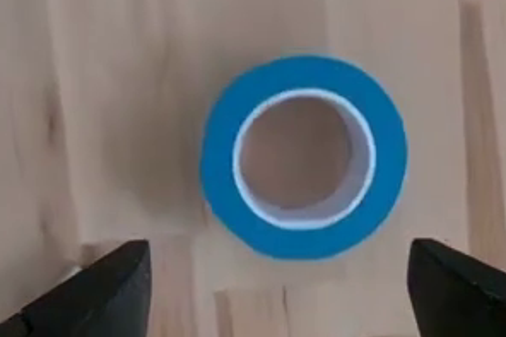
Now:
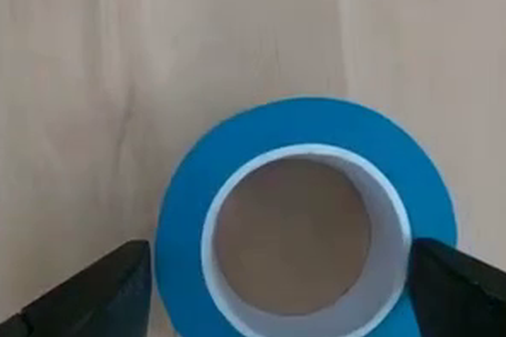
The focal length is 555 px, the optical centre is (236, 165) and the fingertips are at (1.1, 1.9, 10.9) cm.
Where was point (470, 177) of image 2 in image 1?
[418, 104]
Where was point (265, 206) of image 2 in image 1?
[272, 125]
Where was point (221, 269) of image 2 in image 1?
[245, 174]
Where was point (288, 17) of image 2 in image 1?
out of view
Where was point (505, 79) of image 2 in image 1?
[448, 29]
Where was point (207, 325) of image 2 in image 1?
[236, 211]
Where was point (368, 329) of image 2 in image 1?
[345, 214]
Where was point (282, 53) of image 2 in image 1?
[280, 14]
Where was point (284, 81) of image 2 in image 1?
[283, 34]
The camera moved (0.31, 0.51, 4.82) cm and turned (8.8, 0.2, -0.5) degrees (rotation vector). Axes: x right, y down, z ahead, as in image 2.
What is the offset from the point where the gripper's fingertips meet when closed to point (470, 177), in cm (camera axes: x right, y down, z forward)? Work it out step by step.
In image 1: (418, 104)
Lens distortion: small
With the camera's turn undone = (418, 104) rotated by (-8.8, -0.2, 0.5) degrees = (415, 191)
Disparity in x = 415 - 470 = -55 px
Pixels from centre = 415 - 236 = 179 px
Depth = (focal length * move right - pixels from centre * move ahead) / disparity = (555 * 0.31 - 179 * 4.82) / (-55) = (172.05 - 862.78) / (-55) = -690.73 / (-55) = 12.6 cm
Right of the camera = (x - centre x) * depth / focal length = (470 - 236) * 12.6 / 555 = 5.3 cm
Down from the camera = (y - centre y) * depth / focal length = (177 - 165) * 12.6 / 555 = 0.3 cm
From the fingertips = (right, down, depth) - fingertips = (5.3, 0.3, 12.6) - (1.1, 1.9, 10.9) = (4.2, -1.6, 1.7) cm
Would the fingertips close on that exact spot? no
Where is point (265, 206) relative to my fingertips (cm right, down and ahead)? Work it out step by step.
In image 1: (272, 125)
Lens distortion: small
With the camera's turn undone = (272, 125) rotated by (-8.8, -0.2, 0.5) degrees = (270, 211)
Disparity in x = 270 - 265 = 5 px, too small to triangulate
Estimated depth ≈ 12.7 cm
Right of the camera = (x - centre x) * depth / focal length = (265 - 236) * 12.7 / 555 = 0.7 cm
Down from the camera = (y - centre y) * depth / focal length = (206 - 165) * 12.7 / 555 = 0.9 cm
From the fingertips = (right, down, depth) - fingertips = (0.7, 0.9, 12.7) - (1.1, 1.9, 10.9) = (-0.4, -1.0, 1.8) cm
Would the fingertips close on that exact spot? no
